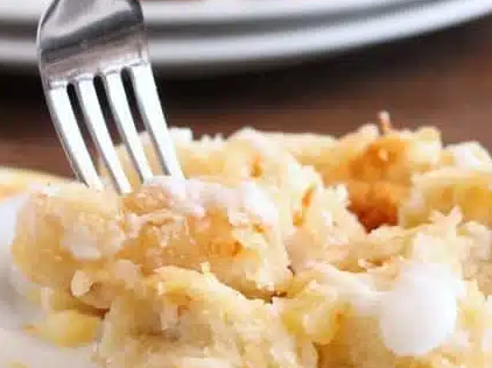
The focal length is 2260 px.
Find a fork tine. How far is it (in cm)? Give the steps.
Location: (100, 133)
Opposite edges: (81, 79), (124, 192)
Apparent size = √((124 - 81)² + (192 - 79)²) = 121 px
True size ≈ 2.7 cm
Depth = focal length × true size / apparent size = 2260 × 2.7 / 121 = 50.4 cm
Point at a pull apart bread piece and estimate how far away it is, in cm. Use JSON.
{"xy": [297, 280], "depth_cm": 43.6}
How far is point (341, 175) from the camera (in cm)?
49.8
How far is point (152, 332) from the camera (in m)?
0.431
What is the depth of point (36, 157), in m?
0.656
